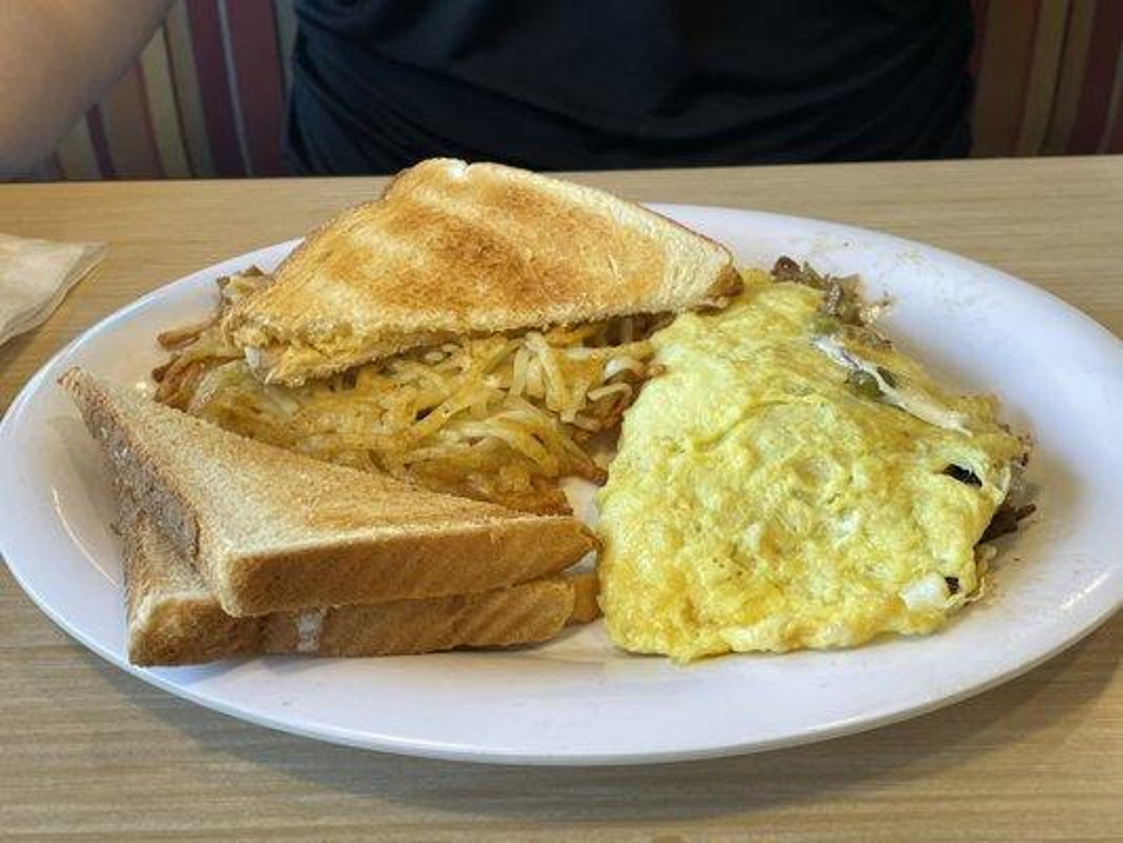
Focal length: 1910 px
Query: From the camera, how far is the shredded potato at (x=432, y=405)? [millimeters] A rough figure will do.
Result: 586
Query: What's the distance from my viewpoint to pixel (x=782, y=681)? [millimeters] A rough figure will do.
Result: 451
Query: Does the camera see pixel (x=414, y=287) from a shorter distance than the toast slice at (x=310, y=517)? Return a boolean.
Result: False
Query: Estimate the distance between the camera and pixel (x=869, y=369). [millimeters] A rough figure will do.
Result: 542
Query: Is pixel (x=43, y=418) less than 750 mm out from the lens? Return a boolean.
Result: True
Query: Taking depth into account, what's the distance between the toast slice at (x=310, y=517) and pixel (x=414, y=287)? [millimeters] A rough figure will do.
Result: 137
Query: What is the direct line distance between pixel (x=782, y=681) and the shredded potato at (x=432, y=405)? [millimeters] A rough figure will do.
Result: 176
